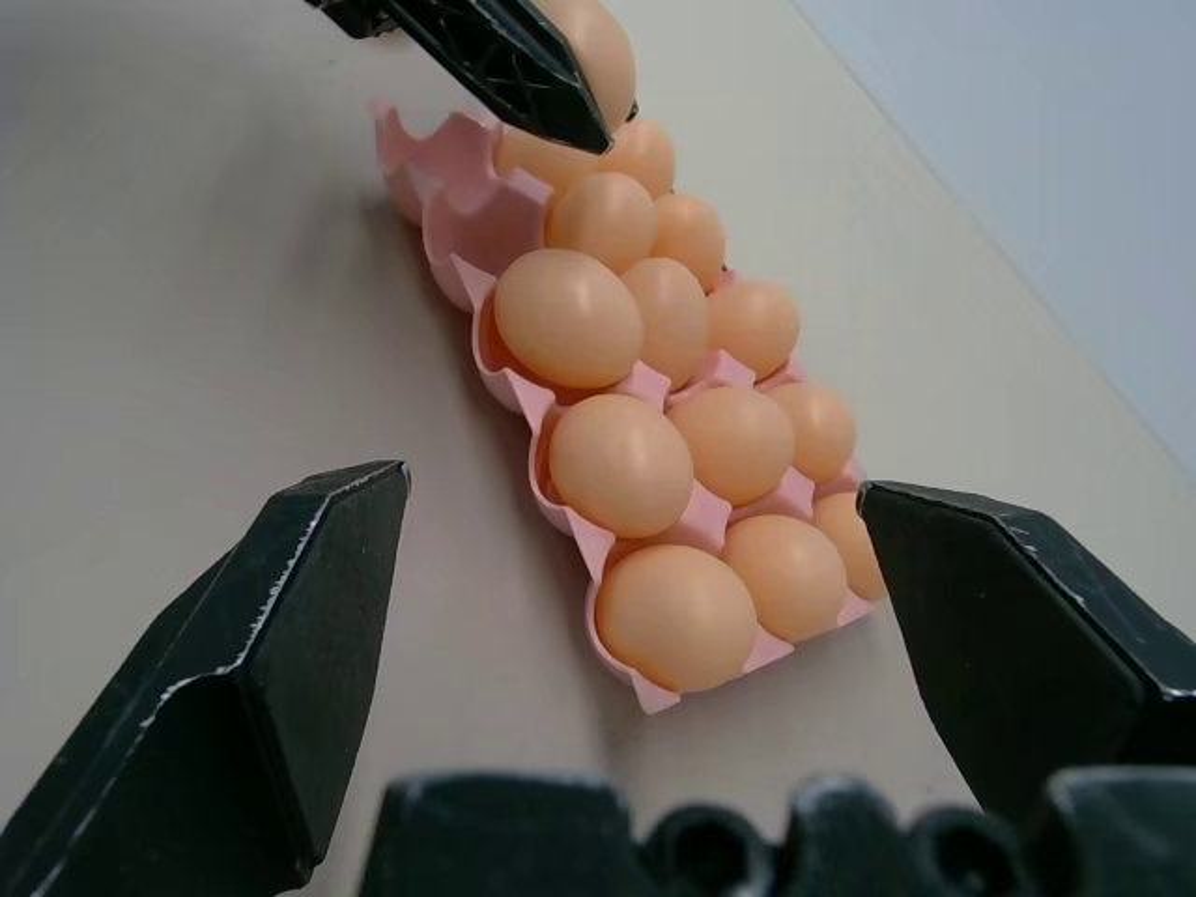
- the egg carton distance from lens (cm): 25.6
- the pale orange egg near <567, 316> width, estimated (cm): 4.8
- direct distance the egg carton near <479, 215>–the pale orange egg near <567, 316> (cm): 6.6
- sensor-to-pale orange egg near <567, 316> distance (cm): 21.5
